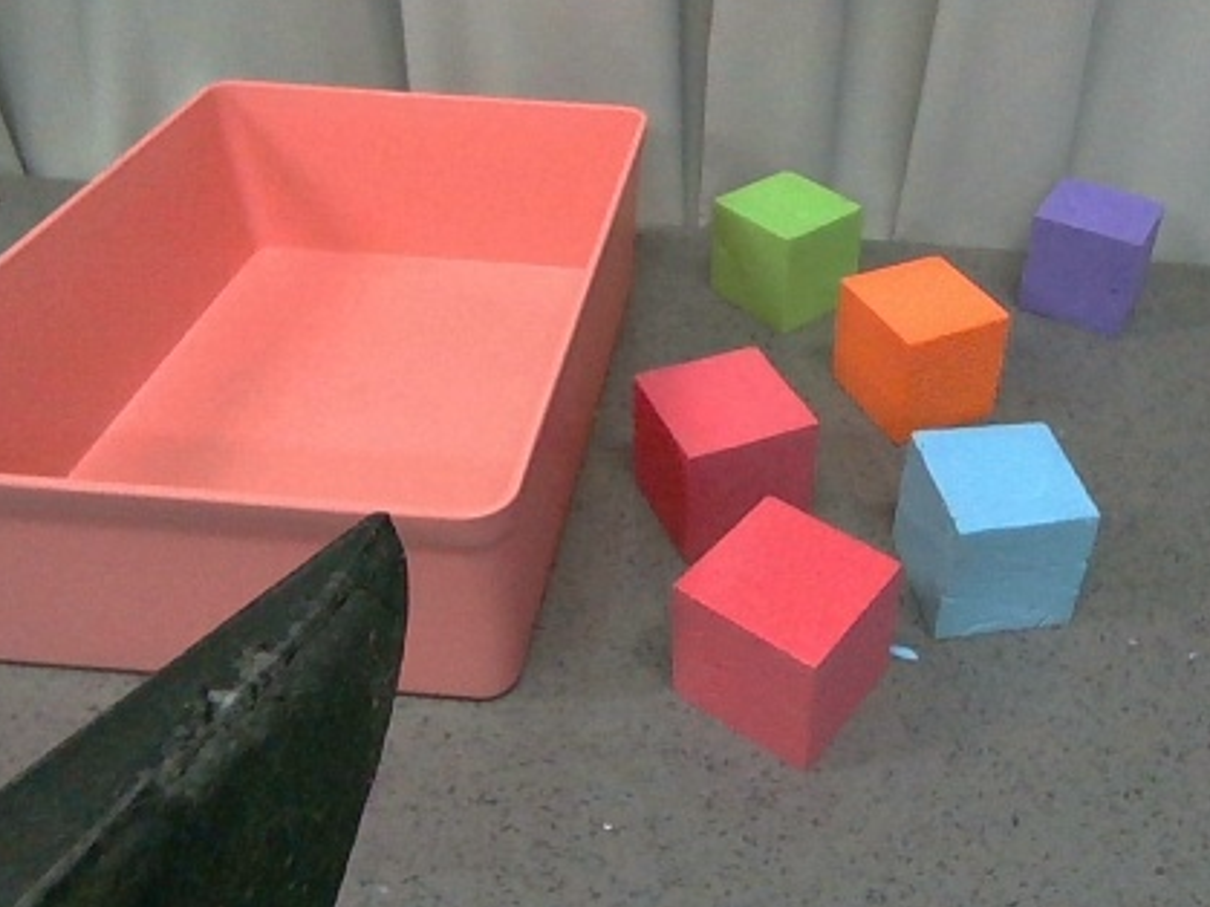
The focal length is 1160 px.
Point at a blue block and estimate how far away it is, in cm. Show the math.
Pixel: (994, 512)
Endpoints: (988, 425), (1006, 626)
Size in pixels = √((1006 − 988)² + (626 − 425)²) = 202 px
Real size ≈ 8.1 cm
Distance from the camera = focal length × real size ÷ size in pixels = 1160 × 8.1 ÷ 202 = 46.5 cm
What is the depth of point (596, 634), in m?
0.453
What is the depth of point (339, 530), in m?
0.363
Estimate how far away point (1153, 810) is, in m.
0.400
